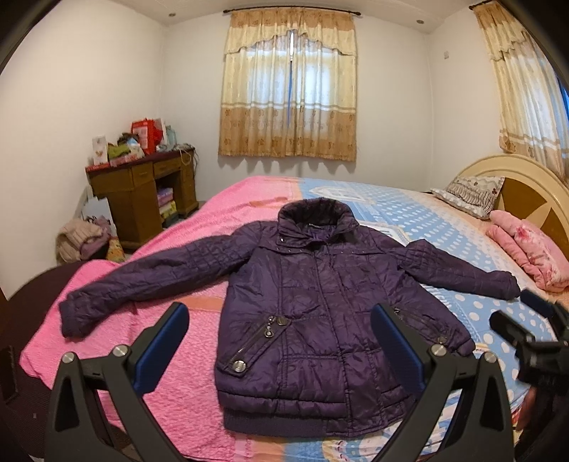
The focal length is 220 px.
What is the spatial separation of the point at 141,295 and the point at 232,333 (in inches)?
7.31

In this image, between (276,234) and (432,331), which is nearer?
(432,331)

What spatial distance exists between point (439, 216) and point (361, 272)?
2.751 feet

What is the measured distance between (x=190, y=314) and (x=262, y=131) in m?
2.13

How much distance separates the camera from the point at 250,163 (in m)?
2.28

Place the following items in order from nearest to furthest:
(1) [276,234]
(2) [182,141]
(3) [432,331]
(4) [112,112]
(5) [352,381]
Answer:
(5) [352,381], (3) [432,331], (1) [276,234], (4) [112,112], (2) [182,141]

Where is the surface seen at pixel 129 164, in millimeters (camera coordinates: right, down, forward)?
(-1079, -567, 1257)

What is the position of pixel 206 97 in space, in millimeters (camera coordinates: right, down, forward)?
(-794, -1610, 1959)

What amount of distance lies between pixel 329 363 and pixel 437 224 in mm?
901

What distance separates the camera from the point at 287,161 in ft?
7.32

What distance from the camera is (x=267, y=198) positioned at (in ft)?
3.16

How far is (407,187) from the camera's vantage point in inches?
84.64

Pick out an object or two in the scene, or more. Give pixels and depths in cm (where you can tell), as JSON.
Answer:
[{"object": "pillow", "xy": [469, 192]}, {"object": "wooden desk", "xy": [142, 192], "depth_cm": 146.2}, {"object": "bed", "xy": [444, 227], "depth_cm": 78.3}, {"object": "dark purple quilted jacket", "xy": [320, 302], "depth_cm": 36.6}, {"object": "folded pink blanket", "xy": [526, 248]}]

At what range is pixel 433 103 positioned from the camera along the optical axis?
1657mm

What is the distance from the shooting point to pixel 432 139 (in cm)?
182.4

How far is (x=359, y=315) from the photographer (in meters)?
0.33

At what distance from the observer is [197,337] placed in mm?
310

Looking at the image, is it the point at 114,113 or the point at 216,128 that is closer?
the point at 114,113
